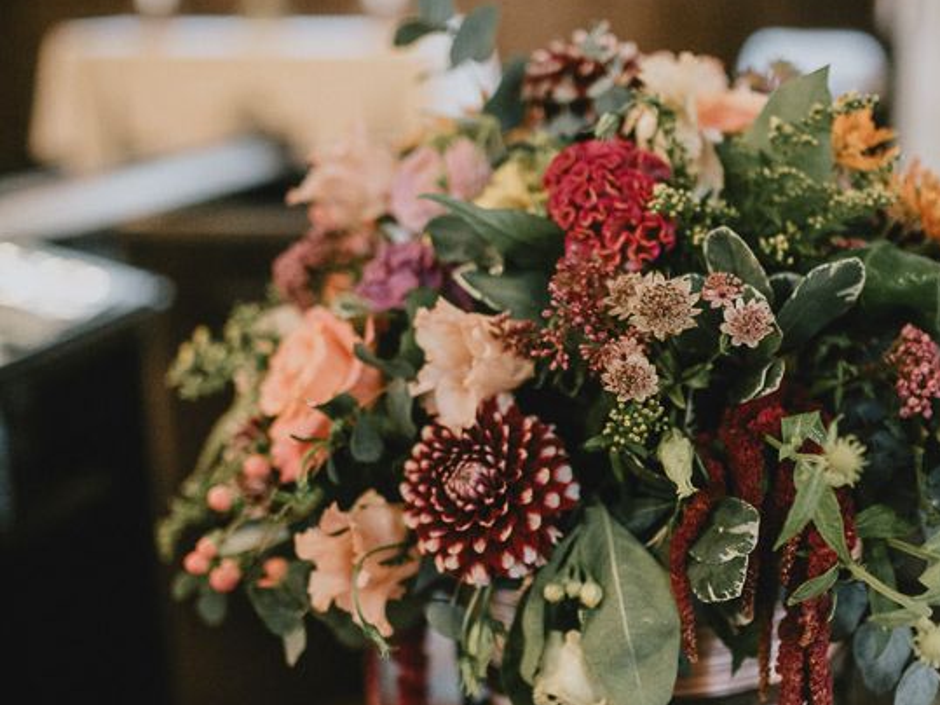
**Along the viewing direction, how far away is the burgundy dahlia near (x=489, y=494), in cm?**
104.2 cm

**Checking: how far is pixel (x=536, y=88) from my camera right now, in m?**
1.193 m

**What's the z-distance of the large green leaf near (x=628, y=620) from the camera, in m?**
1.039 m

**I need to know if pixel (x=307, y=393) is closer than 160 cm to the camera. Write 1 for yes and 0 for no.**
1

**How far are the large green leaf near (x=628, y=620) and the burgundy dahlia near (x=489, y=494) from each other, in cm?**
9.9 cm

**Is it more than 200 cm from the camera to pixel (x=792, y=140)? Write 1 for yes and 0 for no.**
0

